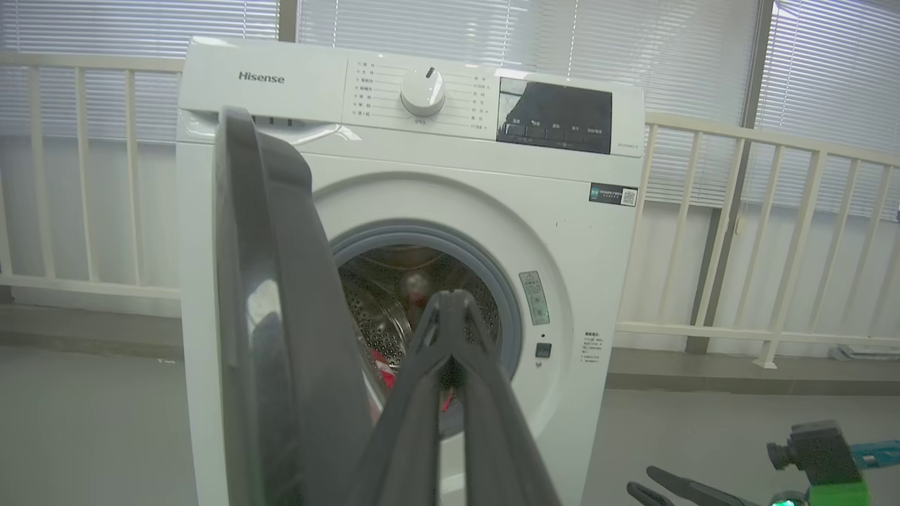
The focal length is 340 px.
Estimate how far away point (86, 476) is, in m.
0.698
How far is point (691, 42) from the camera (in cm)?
114.6
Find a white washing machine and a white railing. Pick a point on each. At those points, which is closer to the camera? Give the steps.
White washing machine: pixel (473, 159), depth ≈ 43.3 cm
White railing: pixel (773, 334), depth ≈ 128.2 cm
Compare the depths: 43.3 < 128.2
Closer: white washing machine
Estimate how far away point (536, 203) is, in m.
0.440
